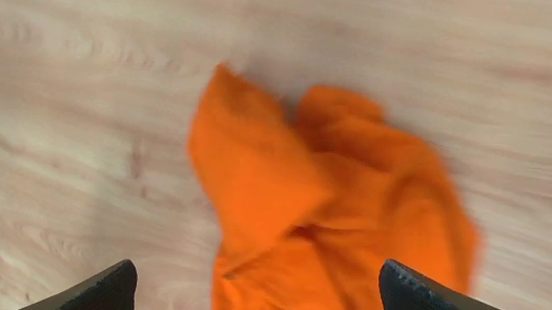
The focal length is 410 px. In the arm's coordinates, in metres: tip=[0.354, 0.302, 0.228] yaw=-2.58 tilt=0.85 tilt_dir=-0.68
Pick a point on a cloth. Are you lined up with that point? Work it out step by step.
Cloth: at (323, 194)
Where the gripper would land if it went straight down: (335, 226)
Gap right in the picture ≈ -0.001 m
Gap up in the picture ≈ 0.024 m
Picture right, in the arm's axes = (cos(yaw), sin(yaw)) = (cos(-2.58), sin(-2.58)) = (-0.846, -0.533)
Picture up, in the arm's axes = (-sin(yaw), cos(yaw)) = (0.533, -0.846)
Move = gap right · picture right + gap up · picture up = -0.001 · (-0.846, -0.533) + 0.024 · (0.533, -0.846) = (0.014, -0.020) m
Target = tip + move = (0.354, 0.302) + (0.014, -0.020) = (0.368, 0.282) m
Length of the move = √(0.014² + (-0.020)²) = 0.024 m
Lined up (within 0.02 m)? 0.024 ≥ 0.02, so no
